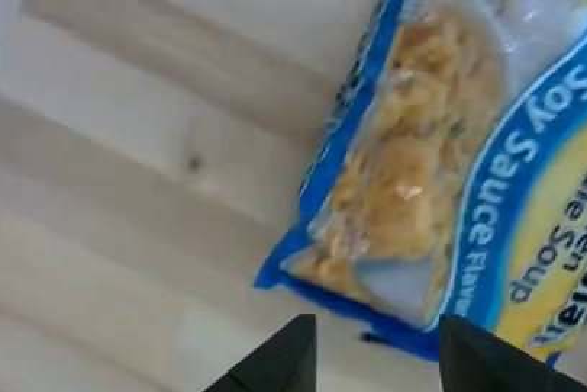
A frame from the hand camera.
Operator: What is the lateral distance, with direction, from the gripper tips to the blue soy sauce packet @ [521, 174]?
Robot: Right by 4.0 cm.
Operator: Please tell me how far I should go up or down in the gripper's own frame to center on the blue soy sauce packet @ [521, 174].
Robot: Up by 3.1 cm.
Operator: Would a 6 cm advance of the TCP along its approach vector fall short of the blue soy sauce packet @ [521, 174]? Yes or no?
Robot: No.
